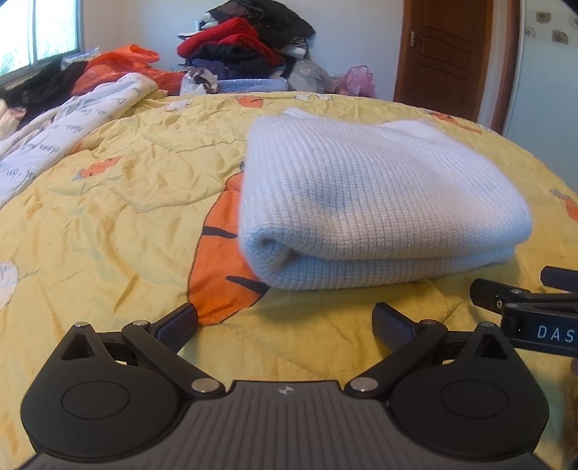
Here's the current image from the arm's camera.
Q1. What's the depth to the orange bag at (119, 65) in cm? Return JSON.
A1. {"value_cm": 67.7}

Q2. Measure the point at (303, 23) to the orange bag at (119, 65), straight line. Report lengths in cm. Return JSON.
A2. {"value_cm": 168.2}

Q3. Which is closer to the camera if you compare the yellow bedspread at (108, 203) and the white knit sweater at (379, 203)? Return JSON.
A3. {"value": "white knit sweater"}

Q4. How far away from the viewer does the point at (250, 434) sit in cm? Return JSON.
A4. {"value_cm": 4.4}

